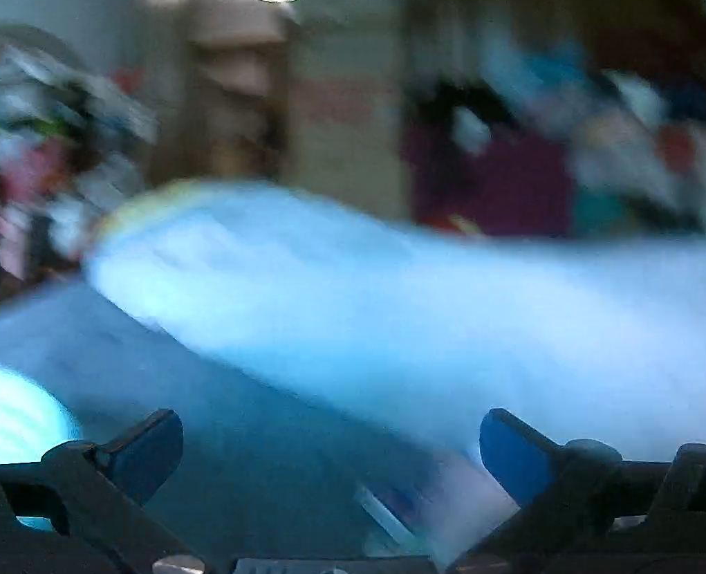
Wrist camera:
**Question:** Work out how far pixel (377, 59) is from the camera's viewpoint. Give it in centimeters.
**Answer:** approximately 170.0 centimeters

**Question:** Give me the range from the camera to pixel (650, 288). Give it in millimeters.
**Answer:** approximately 492 millimeters

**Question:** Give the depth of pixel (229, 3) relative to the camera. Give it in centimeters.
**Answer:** approximately 242.8 centimeters

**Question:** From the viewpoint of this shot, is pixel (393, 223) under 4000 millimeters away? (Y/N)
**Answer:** Y

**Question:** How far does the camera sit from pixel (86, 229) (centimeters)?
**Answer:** approximately 176.6 centimeters

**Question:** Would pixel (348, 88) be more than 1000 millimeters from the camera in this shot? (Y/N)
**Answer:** Y

